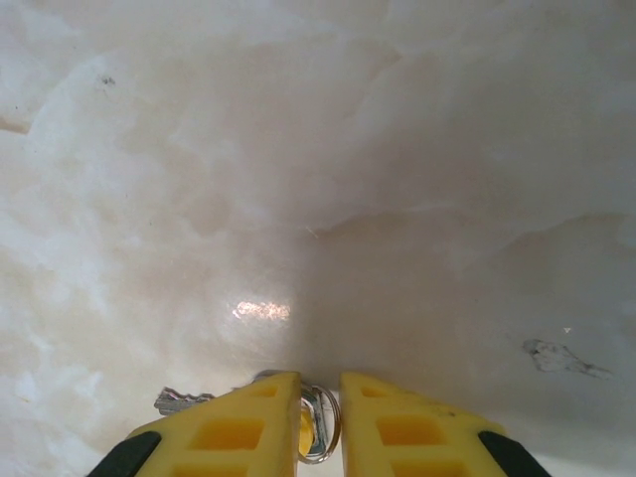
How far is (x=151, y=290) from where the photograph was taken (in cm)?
10.4

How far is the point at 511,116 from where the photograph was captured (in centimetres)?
6.9

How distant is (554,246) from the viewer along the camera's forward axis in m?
0.073

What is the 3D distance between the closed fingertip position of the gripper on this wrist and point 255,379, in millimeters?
20

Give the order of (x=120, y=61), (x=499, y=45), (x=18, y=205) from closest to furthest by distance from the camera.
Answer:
1. (x=499, y=45)
2. (x=120, y=61)
3. (x=18, y=205)

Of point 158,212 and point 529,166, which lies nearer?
point 529,166

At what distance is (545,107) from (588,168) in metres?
0.013

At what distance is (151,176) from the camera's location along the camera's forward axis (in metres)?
0.093

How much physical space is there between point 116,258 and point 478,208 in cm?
9.1

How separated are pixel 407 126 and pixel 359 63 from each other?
0.015 metres

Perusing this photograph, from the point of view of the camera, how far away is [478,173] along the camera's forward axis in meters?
0.073

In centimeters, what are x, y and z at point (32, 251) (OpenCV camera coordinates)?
(-8.4, 0.3, 11.3)

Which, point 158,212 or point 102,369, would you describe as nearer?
point 158,212

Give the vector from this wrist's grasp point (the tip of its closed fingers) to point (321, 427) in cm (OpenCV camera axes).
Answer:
(0.0, 1.2, 0.6)

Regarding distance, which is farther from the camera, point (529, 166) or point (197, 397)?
point (197, 397)

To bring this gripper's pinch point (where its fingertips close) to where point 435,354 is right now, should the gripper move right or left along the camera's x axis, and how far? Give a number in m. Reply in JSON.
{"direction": "right", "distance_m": 0.025}

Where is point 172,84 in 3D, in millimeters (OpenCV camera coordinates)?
(-32, -34, 85)

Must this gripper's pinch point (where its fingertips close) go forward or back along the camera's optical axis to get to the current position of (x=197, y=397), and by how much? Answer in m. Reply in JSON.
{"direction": "forward", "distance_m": 0.018}

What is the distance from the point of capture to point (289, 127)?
0.080m

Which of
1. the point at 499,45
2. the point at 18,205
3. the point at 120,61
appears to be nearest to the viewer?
the point at 499,45

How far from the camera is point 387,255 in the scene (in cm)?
8.3

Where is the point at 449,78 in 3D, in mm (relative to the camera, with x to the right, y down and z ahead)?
(23, -29, 69)

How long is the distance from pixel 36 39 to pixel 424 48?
89 millimetres

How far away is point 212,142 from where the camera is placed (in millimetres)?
86

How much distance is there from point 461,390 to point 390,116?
61 mm

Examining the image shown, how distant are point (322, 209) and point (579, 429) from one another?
0.237 ft

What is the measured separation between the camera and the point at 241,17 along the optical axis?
76mm
